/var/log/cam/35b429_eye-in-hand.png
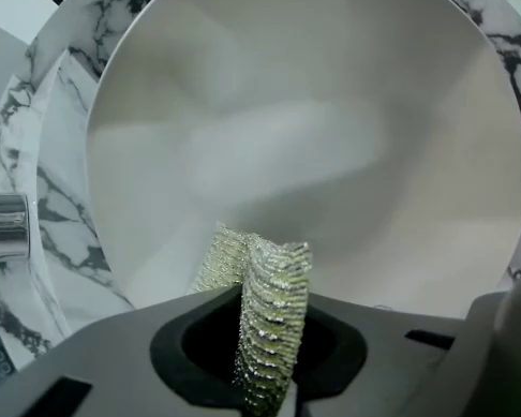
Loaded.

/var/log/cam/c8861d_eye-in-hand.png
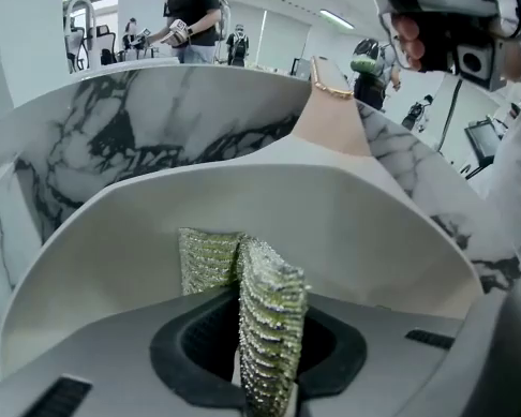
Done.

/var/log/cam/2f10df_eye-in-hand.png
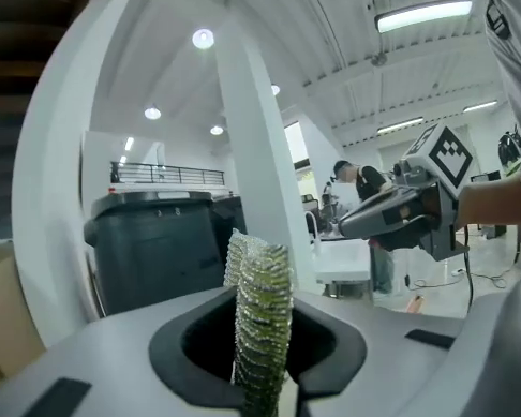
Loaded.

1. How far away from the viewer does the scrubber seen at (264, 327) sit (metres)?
Roughly 0.07m.
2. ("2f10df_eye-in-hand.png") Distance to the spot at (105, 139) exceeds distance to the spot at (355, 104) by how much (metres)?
Just about 0.75m.
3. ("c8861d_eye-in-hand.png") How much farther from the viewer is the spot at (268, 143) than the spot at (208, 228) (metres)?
Looks like 0.09m.
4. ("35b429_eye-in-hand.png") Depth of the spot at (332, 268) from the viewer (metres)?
Its depth is about 0.15m.
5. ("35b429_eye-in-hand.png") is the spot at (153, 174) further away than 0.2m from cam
No.
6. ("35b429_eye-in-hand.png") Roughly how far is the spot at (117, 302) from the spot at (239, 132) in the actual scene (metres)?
That's roughly 0.17m.
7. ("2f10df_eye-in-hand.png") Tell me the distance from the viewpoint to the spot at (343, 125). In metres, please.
3.57m.
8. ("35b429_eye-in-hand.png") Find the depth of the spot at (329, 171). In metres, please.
Looks like 0.14m.
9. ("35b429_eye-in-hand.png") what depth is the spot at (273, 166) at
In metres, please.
It's about 0.15m away.
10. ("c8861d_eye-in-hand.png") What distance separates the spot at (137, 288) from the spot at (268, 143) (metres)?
The distance is about 0.19m.
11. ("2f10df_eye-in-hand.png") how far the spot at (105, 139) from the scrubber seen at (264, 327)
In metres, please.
About 6.15m apart.
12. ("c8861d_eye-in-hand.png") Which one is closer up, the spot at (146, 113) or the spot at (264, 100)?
It looks like the spot at (146, 113) is nearer.
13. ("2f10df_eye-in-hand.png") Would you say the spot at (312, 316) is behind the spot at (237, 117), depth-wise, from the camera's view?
No.
